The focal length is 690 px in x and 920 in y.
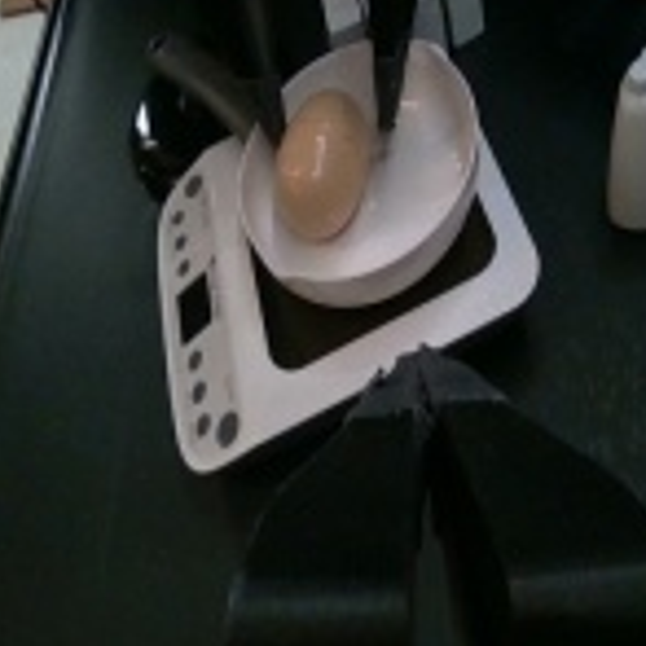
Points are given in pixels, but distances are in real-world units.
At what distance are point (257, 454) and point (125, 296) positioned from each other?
13.7cm

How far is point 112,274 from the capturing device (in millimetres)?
411

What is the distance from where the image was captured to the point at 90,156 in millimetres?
468

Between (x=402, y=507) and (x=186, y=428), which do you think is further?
(x=186, y=428)

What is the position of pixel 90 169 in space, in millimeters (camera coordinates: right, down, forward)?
(-150, -75, 462)

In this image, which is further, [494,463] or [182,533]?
[182,533]

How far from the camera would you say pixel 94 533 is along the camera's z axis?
13.22 inches

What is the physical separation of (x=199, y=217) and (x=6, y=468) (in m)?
0.138

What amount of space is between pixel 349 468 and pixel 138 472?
26.8 centimetres

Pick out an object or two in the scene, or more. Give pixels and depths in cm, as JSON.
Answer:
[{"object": "white kitchen scale", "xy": [314, 388], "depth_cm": 29.8}, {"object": "small white bottle", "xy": [635, 151], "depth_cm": 29.0}, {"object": "egg", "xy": [327, 160], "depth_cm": 30.2}]

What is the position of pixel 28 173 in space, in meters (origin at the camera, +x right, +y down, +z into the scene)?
(-0.196, -0.075, 0.479)

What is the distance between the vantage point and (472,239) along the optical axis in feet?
1.006

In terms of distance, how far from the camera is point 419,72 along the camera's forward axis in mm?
325

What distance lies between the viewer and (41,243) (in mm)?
443

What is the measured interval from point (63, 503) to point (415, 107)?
0.731 feet

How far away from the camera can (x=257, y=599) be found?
75 millimetres

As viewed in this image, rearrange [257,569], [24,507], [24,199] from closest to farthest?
1. [257,569]
2. [24,507]
3. [24,199]

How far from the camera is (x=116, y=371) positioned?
14.86 inches
